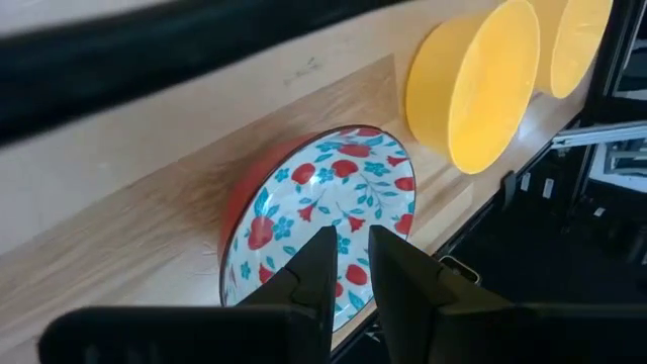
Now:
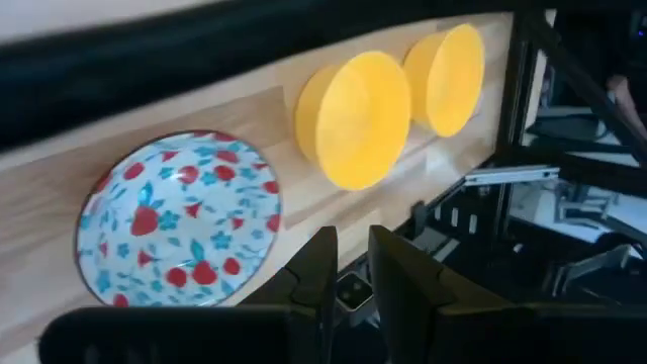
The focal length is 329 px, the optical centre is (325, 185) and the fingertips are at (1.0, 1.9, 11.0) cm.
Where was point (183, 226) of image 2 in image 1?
[297, 233]
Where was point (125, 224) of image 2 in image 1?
[244, 239]
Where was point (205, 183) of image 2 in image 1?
[321, 181]
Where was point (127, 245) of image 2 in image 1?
[248, 262]
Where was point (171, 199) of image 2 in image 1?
[285, 203]
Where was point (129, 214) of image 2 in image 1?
[247, 227]
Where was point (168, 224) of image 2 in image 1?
[282, 232]
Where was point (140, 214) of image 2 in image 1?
[256, 225]
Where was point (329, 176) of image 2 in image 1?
[453, 159]
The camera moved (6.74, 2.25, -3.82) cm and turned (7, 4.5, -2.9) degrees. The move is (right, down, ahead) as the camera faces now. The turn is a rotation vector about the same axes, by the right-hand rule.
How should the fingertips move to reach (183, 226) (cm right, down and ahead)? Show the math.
Same point in image 1: (297, 233)
Lens distortion: small
With the camera's turn undone = (297, 233) rotated by (-7, -4.5, 2.9) degrees = (266, 274)
Disparity in x = 266 - 183 = 83 px
Pixels from centre = 266 - 325 = -59 px
Depth = (focal length × move right - pixels from centre × move ahead) / disparity = (329 × 6.74 - (-59) × (-3.82)) / 83 = (2217.46 - 225.38) / 83 = 1992.08 / 83 = 24.0 cm
Right of the camera = (x - centre x) × depth / focal length = (183 - 325) × 24.0 / 329 = -10.4 cm
Down from the camera = (y - centre y) × depth / focal length = (226 - 185) × 24.0 / 329 = 3.0 cm
From the fingertips = (right, down, depth) - fingertips = (-10.4, 3.0, 24.0) - (1.0, 1.9, 11.0) = (-11.4, 1.1, 13.0) cm
Between the fingers? no
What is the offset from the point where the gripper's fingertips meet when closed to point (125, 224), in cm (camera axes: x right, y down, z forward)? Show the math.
Same point in image 1: (244, 239)
Lens distortion: small
With the camera's turn undone = (244, 239) rotated by (-7, -4.5, 2.9) degrees = (209, 278)
Disparity in x = 209 - 125 = 84 px
Pixels from centre = 209 - 325 = -116 px
Depth = (focal length × move right - pixels from centre × move ahead) / disparity = (329 × 6.74 - (-116) × (-3.82)) / 84 = (2217.46 - 443.12) / 84 = 1774.34 / 84 = 21.1 cm
Right of the camera = (x - centre x) × depth / focal length = (125 - 325) × 21.1 / 329 = -12.8 cm
Down from the camera = (y - centre y) × depth / focal length = (224 - 185) × 21.1 / 329 = 2.5 cm
From the fingertips = (right, down, depth) - fingertips = (-12.8, 2.5, 21.1) - (1.0, 1.9, 11.0) = (-13.8, 0.6, 10.1) cm
Between the fingers? no
